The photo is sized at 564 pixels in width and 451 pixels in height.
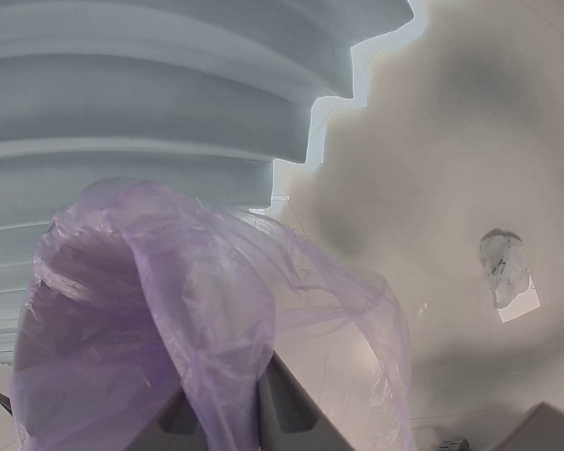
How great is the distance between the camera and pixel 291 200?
70.3 cm

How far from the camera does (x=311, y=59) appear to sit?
35.8cm

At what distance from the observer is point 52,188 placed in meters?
0.31

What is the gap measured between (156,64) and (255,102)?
0.22 meters

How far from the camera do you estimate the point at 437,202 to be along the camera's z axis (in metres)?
0.39

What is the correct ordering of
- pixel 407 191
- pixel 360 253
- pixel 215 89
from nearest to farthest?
pixel 215 89 → pixel 407 191 → pixel 360 253

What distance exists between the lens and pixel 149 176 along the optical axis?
453mm

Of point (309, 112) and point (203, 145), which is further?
point (309, 112)

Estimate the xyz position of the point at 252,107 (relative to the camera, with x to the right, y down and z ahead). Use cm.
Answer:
(-5.7, -25.9, 44.7)

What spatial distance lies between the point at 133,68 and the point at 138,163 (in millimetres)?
221

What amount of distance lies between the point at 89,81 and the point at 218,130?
9.97 inches

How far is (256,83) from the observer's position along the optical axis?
425 mm

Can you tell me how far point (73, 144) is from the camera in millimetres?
240

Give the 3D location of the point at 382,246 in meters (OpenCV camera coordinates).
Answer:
(0.232, 0.046, 0.491)

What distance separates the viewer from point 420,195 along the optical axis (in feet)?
1.38

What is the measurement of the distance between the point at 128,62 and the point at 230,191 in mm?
410

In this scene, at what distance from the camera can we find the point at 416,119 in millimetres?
405

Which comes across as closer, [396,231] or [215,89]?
[215,89]

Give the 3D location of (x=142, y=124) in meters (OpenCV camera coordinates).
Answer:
(-0.231, -0.178, 0.309)

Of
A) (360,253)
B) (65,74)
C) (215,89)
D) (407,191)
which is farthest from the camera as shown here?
(360,253)

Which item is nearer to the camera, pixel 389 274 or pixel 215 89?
pixel 215 89

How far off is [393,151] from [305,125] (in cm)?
23.3

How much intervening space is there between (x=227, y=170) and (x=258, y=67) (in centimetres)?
28.9
